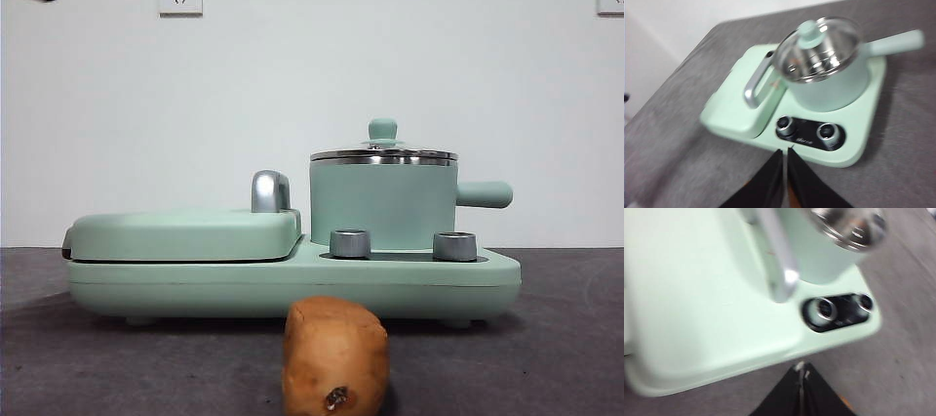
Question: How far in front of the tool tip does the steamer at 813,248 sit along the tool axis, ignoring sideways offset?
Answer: About 263mm

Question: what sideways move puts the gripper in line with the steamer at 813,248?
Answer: Right: 13mm

